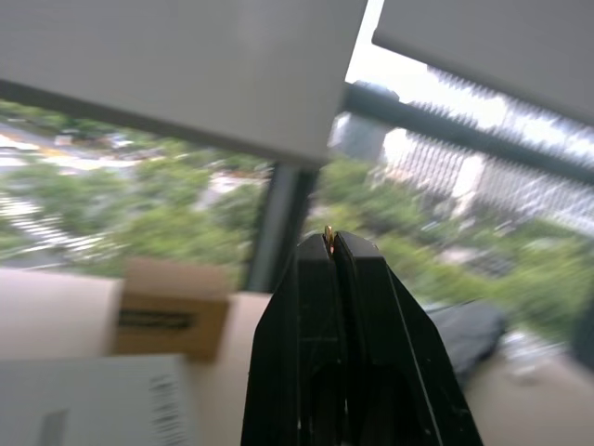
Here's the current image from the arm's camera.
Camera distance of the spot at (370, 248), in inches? 3.2
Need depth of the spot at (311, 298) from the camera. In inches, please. 2.7
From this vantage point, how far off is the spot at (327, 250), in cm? 8.4
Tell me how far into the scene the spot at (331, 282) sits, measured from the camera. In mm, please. 71
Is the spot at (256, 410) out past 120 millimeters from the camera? No
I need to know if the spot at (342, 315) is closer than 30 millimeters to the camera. No
